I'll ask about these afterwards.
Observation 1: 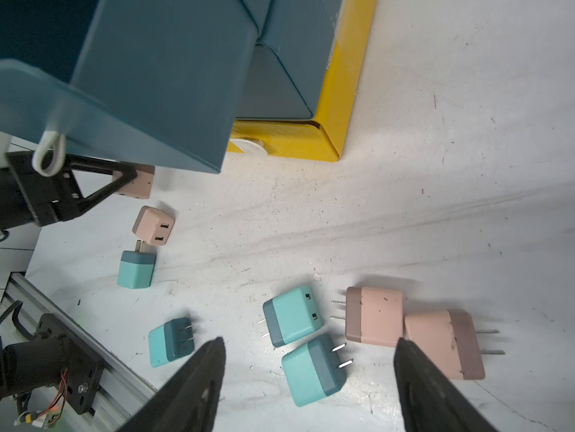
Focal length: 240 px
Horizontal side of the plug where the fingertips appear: right
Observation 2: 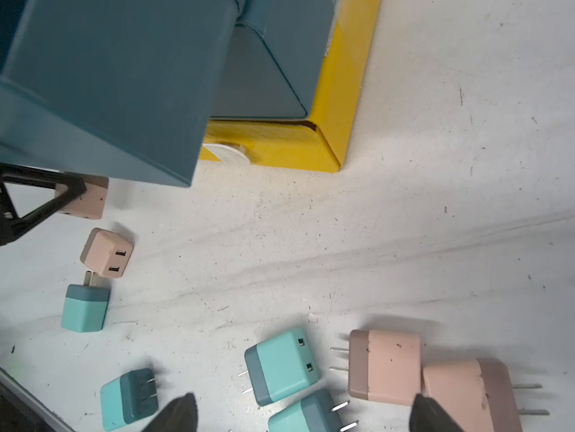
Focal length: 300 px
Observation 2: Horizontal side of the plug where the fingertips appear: right
